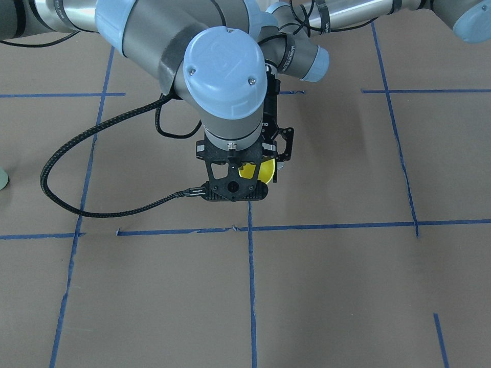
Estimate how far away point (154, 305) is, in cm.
75.7
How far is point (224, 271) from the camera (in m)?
0.790
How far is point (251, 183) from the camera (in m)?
0.453
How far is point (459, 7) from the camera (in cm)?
72.3
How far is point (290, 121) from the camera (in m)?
0.965
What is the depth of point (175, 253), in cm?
80.5
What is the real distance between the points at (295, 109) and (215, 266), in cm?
47.6
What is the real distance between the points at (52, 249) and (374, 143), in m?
0.825
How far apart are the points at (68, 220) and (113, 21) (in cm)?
62.0
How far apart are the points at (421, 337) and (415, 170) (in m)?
0.402
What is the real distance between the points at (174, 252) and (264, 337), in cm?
27.5
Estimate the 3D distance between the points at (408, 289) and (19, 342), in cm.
82.9
